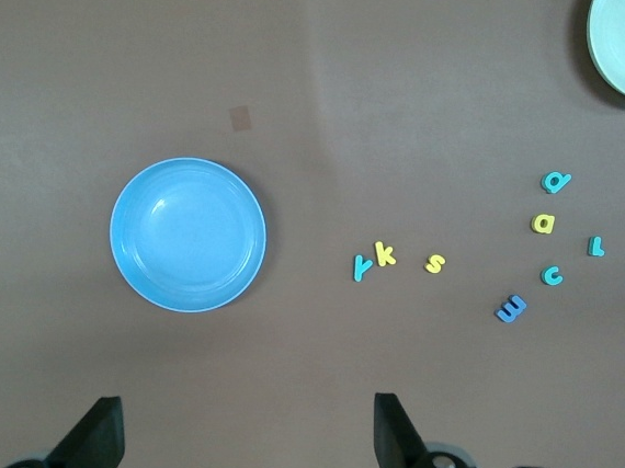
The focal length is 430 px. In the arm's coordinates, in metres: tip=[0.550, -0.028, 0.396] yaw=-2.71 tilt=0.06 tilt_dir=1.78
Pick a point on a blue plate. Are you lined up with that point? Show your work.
Blue plate: pixel (188, 220)
Spot straight below the gripper: (273, 245)
Gap right in the picture: about -0.112 m
Gap up in the picture: about 0.035 m
Picture right, in the arm's axes = (cos(yaw), sin(yaw)) = (cos(-2.71), sin(-2.71)) = (-0.908, -0.418)
Picture up, in the arm's axes = (-sin(yaw), cos(yaw)) = (0.418, -0.908)
Move = gap right * picture right + gap up * picture up = -0.112 * (-0.908, -0.418) + 0.035 * (0.418, -0.908) = (0.116, 0.015) m
Target = tip + move = (0.550, -0.028) + (0.116, 0.015) = (0.666, -0.013) m
Distance to move = sqrt(0.116^2 + 0.015^2) = 0.117 m
Lined up (within 0.02 m)? 0.117 >= 0.02, so no
